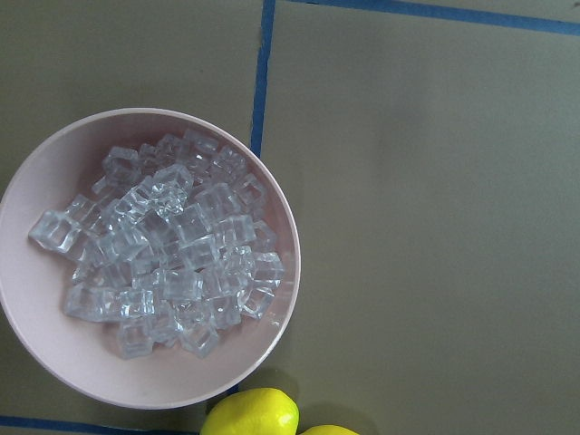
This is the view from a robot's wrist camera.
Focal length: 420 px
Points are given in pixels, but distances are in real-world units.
As the crow flies, pixel x=187, y=259 to pixel x=121, y=339 is 0.087 meters.
The depth of pixel x=552, y=416 is 0.394 meters.
The vector from pixel x=35, y=41 to pixel x=129, y=386 has a length of 0.290 meters.
The range from the camera to pixel x=35, y=41 is 0.349 meters.
The 3D distance between pixel x=333, y=344 and pixel x=509, y=291 comes to 0.168 meters.
Behind pixel x=187, y=259, at a greater camera distance, sits pixel x=333, y=344, by 0.069 meters.
